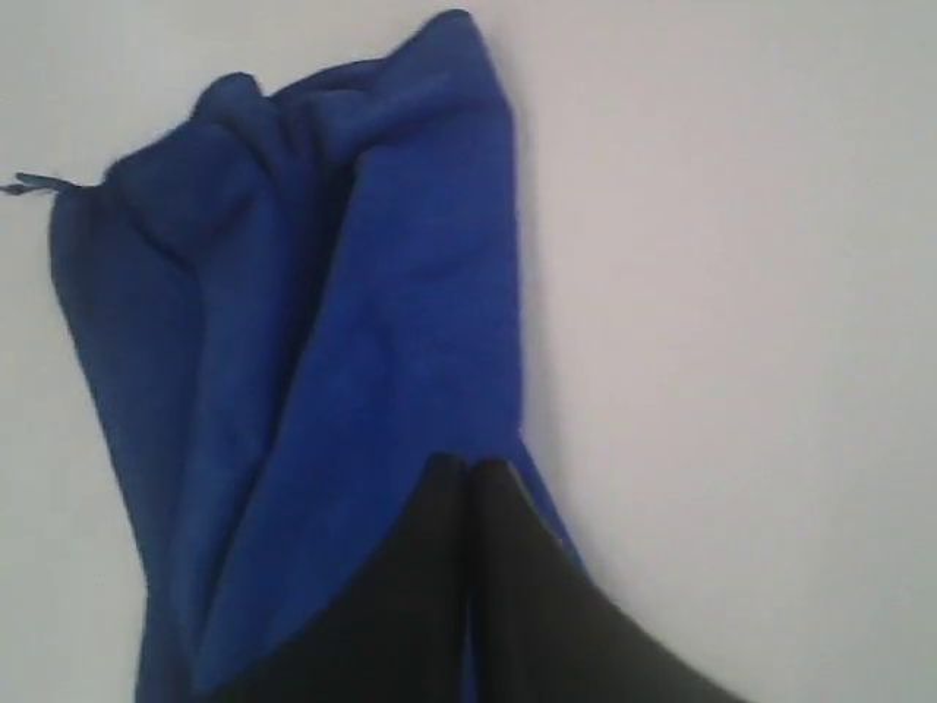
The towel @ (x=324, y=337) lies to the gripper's left.
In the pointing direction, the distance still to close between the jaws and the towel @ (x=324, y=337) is 16.1 centimetres.
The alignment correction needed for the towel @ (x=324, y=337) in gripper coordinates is 5.3 centimetres left and 3.3 centimetres down.
